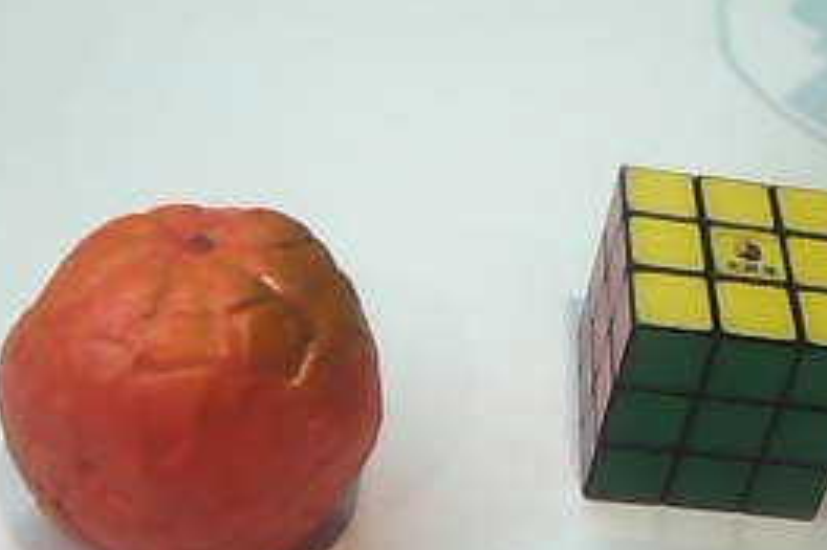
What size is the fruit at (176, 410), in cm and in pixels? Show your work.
Physical size ≈ 7.1 cm
Endpoints: (61, 526), (328, 259)
Apparent size = √((328 − 61)² + (526 − 259)²) = 378 px
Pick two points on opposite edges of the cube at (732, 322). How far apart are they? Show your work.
Physical size ≈ 7.8 cm
Endpoints: (709, 507), (751, 183)
Apparent size = √((751 − 709)² + (507 − 183)²) = 327 px
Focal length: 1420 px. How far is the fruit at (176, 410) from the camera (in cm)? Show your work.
Distance = focal length × physical size / apparent size = 1420 × 7.1 / 378 = 26.7 cm
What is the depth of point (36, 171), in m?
0.390
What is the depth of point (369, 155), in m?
0.424
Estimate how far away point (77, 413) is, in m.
0.262
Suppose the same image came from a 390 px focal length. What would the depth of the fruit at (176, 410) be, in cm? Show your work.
Distance = focal length × physical size / apparent size = 390 × 7.1 / 378 = 7.3 cm
